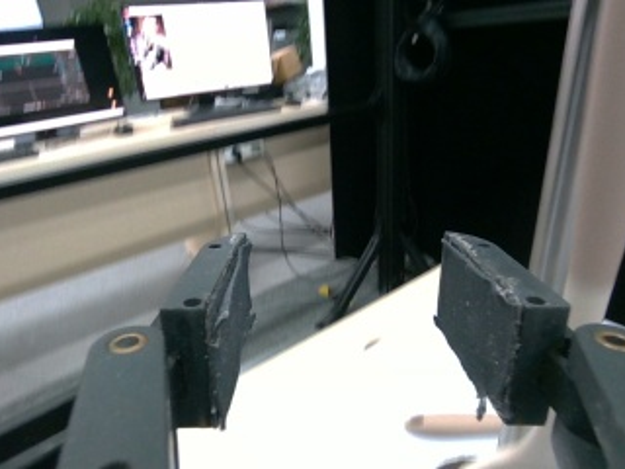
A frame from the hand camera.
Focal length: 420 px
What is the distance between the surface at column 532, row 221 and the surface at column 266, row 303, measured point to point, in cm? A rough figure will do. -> About 100 centimetres apart.
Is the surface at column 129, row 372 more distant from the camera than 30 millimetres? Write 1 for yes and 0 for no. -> 1
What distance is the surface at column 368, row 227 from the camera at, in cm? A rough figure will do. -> It's roughly 162 centimetres from the lens.
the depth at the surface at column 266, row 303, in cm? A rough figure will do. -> It's about 170 centimetres away.
